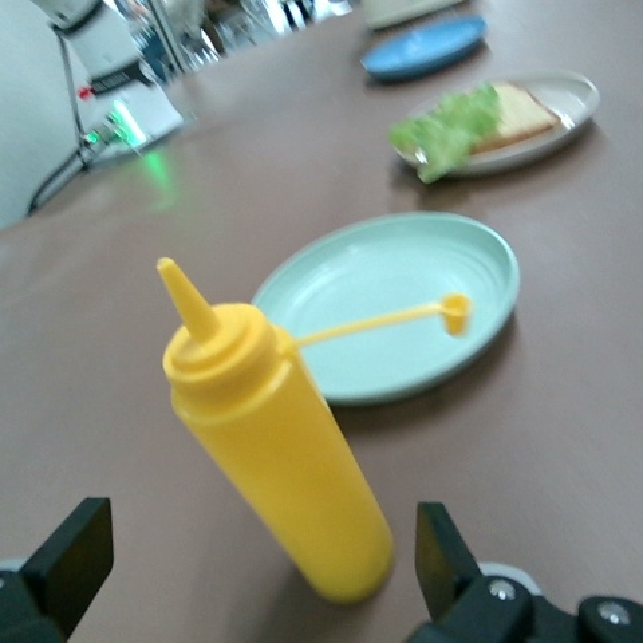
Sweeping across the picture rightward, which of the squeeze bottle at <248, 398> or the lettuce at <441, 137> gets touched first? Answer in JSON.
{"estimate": "the squeeze bottle"}
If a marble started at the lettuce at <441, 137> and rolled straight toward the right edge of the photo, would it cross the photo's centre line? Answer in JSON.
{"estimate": "no"}
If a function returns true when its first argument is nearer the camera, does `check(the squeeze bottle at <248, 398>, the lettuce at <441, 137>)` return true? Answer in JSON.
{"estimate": "yes"}
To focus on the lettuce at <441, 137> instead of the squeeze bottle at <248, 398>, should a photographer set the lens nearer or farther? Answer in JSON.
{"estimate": "farther"}
